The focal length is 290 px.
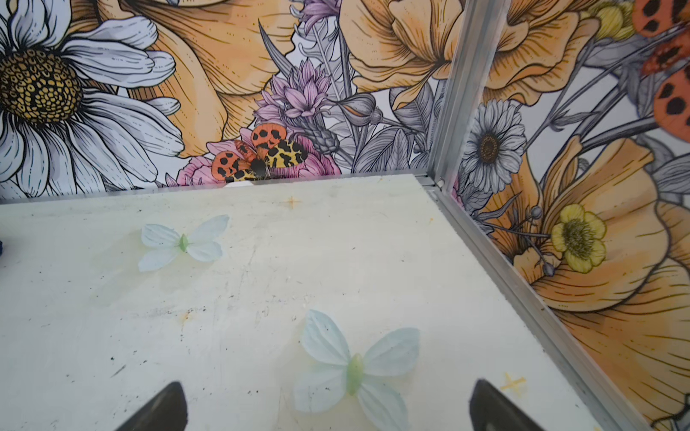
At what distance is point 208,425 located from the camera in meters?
0.19

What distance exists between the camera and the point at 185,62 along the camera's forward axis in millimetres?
365

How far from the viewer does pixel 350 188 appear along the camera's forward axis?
17.15 inches

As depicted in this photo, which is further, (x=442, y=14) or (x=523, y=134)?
(x=442, y=14)

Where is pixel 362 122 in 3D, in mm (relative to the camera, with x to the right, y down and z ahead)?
(26, -136, 463)

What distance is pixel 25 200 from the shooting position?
409mm

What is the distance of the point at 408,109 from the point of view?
469mm

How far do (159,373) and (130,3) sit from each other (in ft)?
1.22

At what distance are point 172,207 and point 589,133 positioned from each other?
0.48 m

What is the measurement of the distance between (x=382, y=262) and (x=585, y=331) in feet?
0.71

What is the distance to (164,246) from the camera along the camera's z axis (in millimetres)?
320

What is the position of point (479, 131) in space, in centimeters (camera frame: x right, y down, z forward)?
(19.7, -11.5, 44.5)

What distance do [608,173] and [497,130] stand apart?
0.15 metres

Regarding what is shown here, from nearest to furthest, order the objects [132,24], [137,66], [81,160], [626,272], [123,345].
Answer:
[123,345] → [626,272] → [132,24] → [137,66] → [81,160]

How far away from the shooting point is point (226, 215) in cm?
37.1

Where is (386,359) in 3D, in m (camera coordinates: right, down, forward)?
(0.034, 0.114, 0.238)

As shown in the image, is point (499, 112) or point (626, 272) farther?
point (499, 112)

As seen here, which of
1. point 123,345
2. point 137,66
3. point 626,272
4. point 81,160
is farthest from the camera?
point 81,160

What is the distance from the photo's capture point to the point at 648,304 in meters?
0.25

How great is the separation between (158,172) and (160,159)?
0.072ft

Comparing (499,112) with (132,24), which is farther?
(499,112)

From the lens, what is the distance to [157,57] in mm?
356

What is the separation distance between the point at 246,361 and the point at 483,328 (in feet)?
0.69
